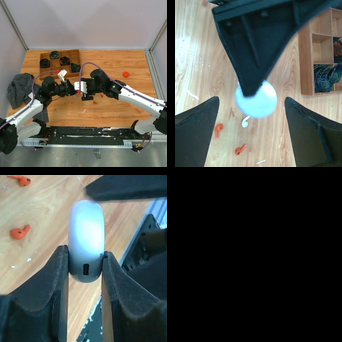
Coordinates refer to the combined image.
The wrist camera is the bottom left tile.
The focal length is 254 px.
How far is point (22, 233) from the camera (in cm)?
32.9
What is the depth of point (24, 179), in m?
0.350
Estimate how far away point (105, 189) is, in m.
0.124
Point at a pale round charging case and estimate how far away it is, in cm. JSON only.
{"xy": [86, 239], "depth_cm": 12.9}
